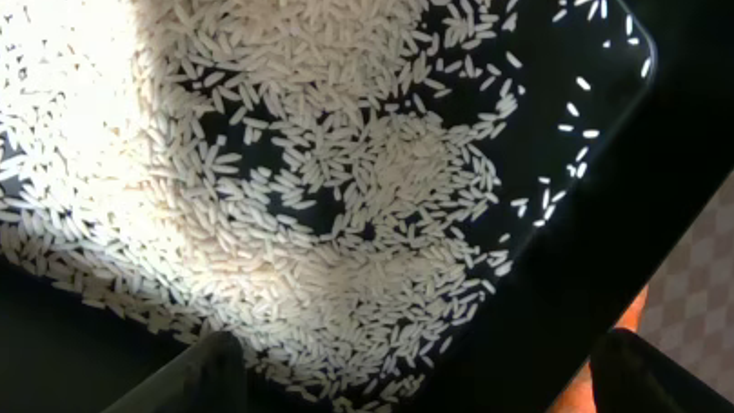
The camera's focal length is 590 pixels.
Prompt: Tool tip moves 200 mm along its heading. Still short of the black tray at [689, 97] afterwards? Return a boolean.
Response: false

Prompt: Compared with the jaws, is the black tray at [689, 97] on the left or the right?
Response: right

